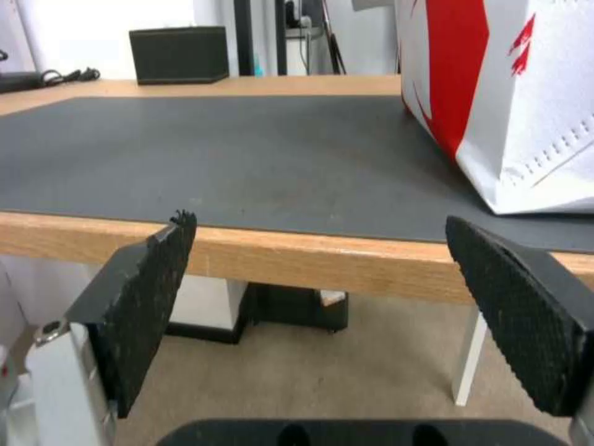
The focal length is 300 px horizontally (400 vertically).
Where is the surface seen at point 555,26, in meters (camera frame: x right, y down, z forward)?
(0.145, -0.081, 0.170)

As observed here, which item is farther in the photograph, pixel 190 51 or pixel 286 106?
pixel 190 51

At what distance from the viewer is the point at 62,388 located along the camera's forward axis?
64 mm

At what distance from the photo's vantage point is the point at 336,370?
1083 mm

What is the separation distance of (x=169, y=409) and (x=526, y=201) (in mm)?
1113

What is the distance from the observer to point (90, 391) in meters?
0.07

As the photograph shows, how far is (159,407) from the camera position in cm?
101.2

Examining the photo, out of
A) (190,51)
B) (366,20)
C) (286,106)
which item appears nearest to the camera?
(286,106)

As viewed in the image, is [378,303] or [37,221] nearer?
[37,221]

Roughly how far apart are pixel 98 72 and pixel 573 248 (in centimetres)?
109.1

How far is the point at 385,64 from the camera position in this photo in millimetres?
2819

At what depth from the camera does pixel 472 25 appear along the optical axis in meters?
0.20

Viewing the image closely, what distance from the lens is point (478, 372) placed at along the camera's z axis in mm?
1051

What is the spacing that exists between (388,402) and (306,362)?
0.30 m

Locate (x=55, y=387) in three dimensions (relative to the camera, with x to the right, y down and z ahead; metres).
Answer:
(-0.053, 0.027, 0.064)

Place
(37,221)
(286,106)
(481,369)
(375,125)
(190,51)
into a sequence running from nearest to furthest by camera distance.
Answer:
1. (37,221)
2. (375,125)
3. (286,106)
4. (190,51)
5. (481,369)

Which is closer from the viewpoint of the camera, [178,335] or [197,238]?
[197,238]

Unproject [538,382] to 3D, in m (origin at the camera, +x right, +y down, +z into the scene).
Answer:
(0.064, 0.033, 0.079)

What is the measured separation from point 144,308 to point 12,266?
5.231ft

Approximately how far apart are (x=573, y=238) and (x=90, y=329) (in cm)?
25.5

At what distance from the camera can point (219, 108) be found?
19.83 inches

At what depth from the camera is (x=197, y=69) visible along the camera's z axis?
0.73 metres

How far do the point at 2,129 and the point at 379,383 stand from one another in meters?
1.08
